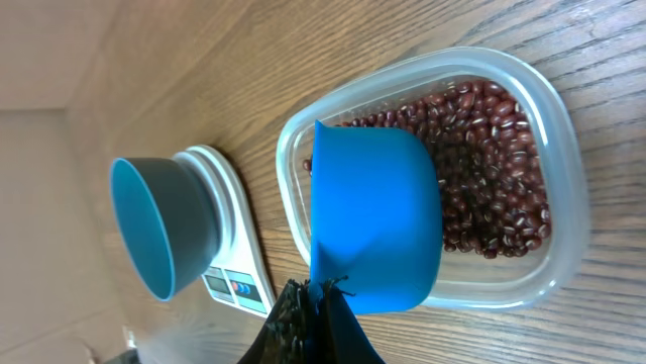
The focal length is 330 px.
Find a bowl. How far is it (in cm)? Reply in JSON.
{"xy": [159, 198], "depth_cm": 31.1}
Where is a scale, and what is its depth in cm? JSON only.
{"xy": [236, 281], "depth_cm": 41.1}
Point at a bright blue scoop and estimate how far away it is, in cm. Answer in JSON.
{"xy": [378, 262], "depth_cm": 10.8}
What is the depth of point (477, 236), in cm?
17.1
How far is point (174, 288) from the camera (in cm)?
33.0
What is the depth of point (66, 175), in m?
0.95
